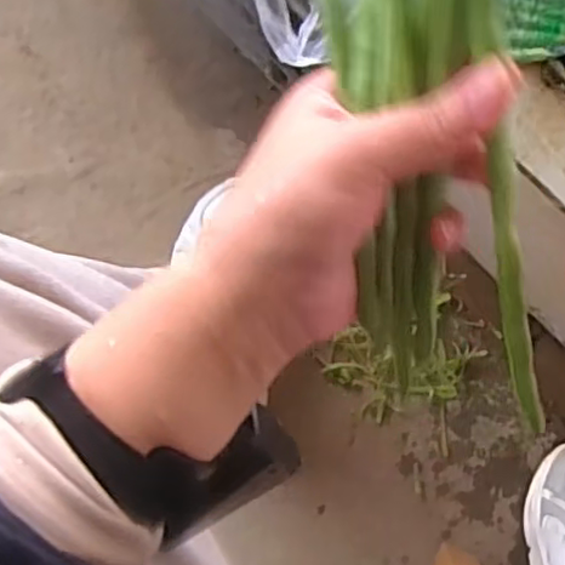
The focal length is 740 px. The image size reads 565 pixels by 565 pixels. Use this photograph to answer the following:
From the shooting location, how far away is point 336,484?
76.3 centimetres

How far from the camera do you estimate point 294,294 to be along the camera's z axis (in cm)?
26.1

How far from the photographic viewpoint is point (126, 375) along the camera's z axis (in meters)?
0.261

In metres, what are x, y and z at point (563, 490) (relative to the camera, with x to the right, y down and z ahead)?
(0.276, 0.206, 0.685)

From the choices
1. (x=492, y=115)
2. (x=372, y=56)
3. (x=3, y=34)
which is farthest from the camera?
(x=3, y=34)

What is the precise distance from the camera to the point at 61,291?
1.311ft

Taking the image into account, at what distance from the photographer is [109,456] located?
265 millimetres

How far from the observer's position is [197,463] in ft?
0.921

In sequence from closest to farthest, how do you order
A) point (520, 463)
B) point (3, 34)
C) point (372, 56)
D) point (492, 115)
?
point (492, 115) → point (372, 56) → point (520, 463) → point (3, 34)

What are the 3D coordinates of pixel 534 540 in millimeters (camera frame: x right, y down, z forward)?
(254, 262, 704)

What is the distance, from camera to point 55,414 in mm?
266

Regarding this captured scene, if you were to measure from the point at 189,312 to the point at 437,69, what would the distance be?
0.117 metres

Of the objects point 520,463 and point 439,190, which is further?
point 520,463

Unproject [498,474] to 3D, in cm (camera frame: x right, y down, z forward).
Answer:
(23.0, 20.5, 75.2)

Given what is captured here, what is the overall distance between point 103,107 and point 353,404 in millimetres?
410

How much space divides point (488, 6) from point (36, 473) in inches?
8.37

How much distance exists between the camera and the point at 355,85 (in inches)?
10.72

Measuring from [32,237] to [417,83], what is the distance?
638 millimetres

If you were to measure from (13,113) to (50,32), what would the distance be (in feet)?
0.308

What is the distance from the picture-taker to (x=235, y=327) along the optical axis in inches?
10.23

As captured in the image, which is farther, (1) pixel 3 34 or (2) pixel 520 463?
(1) pixel 3 34

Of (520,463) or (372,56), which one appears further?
(520,463)

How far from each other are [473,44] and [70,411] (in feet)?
0.598
